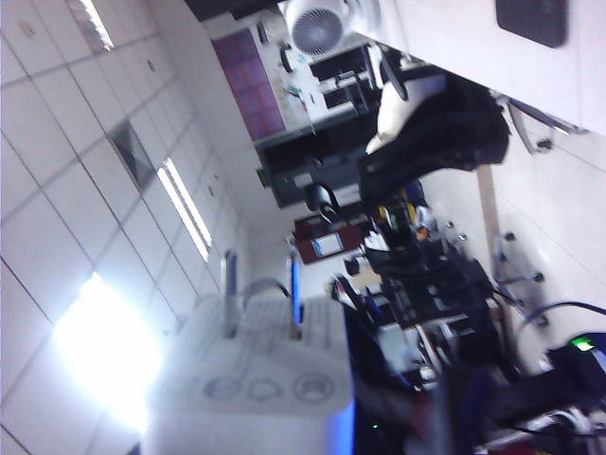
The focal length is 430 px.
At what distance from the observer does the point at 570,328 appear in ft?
8.483

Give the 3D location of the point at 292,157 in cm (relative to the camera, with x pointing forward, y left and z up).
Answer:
(657.3, 25.1, 104.2)

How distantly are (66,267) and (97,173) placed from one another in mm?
957

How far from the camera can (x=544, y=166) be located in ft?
7.555

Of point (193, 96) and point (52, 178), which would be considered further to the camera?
point (193, 96)

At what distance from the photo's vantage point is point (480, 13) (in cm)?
73.8

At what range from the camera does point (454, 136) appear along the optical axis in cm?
184.8

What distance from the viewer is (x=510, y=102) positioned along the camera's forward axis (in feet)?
6.369

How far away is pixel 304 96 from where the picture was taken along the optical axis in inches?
237.95

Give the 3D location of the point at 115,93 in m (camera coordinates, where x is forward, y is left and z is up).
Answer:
(4.206, 1.881, 1.288)

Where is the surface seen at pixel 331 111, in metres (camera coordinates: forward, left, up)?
(6.119, -0.332, 1.627)

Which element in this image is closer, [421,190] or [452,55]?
[452,55]

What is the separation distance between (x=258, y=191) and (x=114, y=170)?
324.4 cm

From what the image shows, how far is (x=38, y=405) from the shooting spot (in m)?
2.382

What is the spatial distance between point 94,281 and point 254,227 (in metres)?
4.058

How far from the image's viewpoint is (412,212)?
532.5 centimetres

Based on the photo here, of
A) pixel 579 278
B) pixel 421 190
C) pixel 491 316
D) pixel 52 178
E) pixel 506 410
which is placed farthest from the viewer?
pixel 421 190

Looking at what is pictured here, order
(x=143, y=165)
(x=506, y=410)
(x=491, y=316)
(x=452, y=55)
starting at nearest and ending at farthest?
(x=506, y=410) < (x=452, y=55) < (x=491, y=316) < (x=143, y=165)

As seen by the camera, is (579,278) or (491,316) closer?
(579,278)

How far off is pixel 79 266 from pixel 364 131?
3884mm

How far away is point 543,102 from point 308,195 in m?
1.349

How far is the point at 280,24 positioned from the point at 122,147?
2.868 m

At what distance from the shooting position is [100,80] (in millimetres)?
4021
